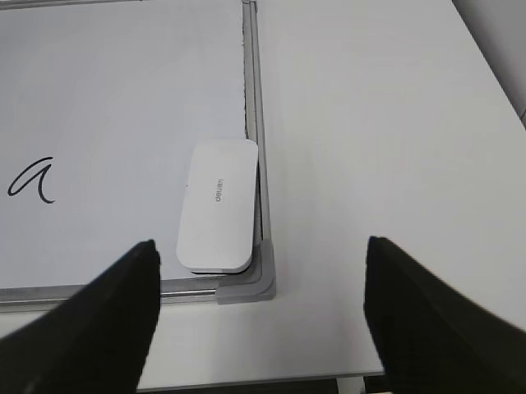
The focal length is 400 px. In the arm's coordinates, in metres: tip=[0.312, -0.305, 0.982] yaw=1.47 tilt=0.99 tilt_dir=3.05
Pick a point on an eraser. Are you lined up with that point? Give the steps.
Eraser: at (218, 205)
Spot straight below the gripper: (262, 370)
Error right in the image ≈ -0.035 m
Error up in the image ≈ 0.124 m
Image right, in the arm's axes = (cos(yaw), sin(yaw)) = (cos(1.47), sin(1.47)) = (0.101, 0.995)
Image up, in the arm's axes = (-sin(yaw), cos(yaw)) = (-0.995, 0.101)
Move = error right × image right + error up × image up = -0.035 × (0.101, 0.995) + 0.124 × (-0.995, 0.101) = (-0.127, -0.022) m
New position = tip + move = (0.312, -0.305) + (-0.127, -0.022) = (0.185, -0.327) m
Distance to move = √((-0.127)² + (-0.022)²) = 0.129 m
Lined up (within 0.02 m)? 0.129 ≥ 0.02, so no
